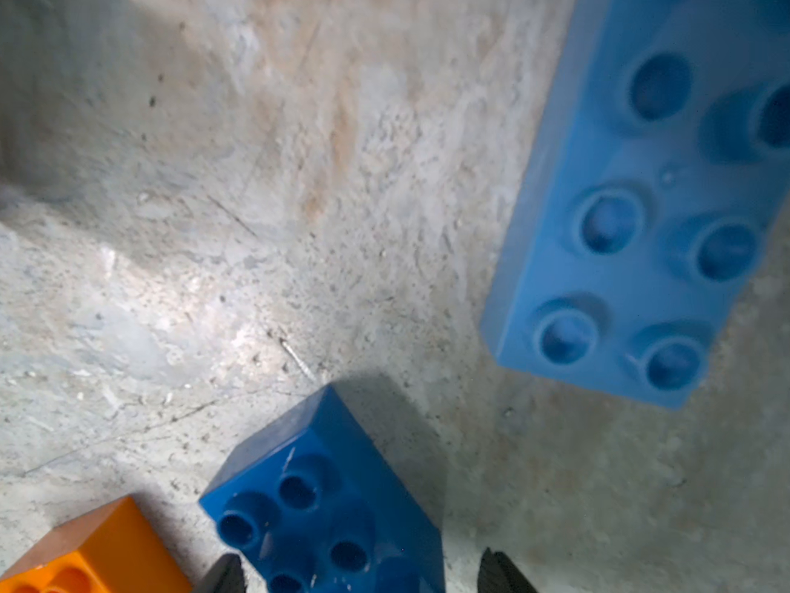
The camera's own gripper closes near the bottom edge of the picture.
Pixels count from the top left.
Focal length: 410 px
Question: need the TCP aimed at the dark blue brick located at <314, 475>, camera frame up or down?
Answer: up

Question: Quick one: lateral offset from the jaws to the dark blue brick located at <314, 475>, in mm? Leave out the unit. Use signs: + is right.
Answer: -7

